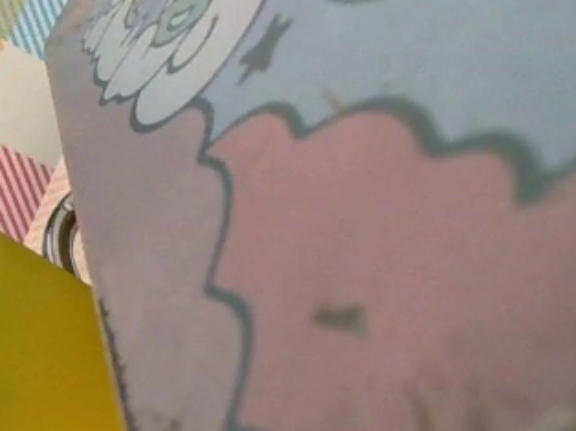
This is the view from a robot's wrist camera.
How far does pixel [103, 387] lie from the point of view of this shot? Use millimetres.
81
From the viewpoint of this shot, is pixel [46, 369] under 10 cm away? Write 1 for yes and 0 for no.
1
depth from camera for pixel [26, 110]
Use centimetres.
65.1
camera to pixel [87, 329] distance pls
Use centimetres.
8.2
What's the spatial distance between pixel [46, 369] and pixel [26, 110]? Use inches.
24.5
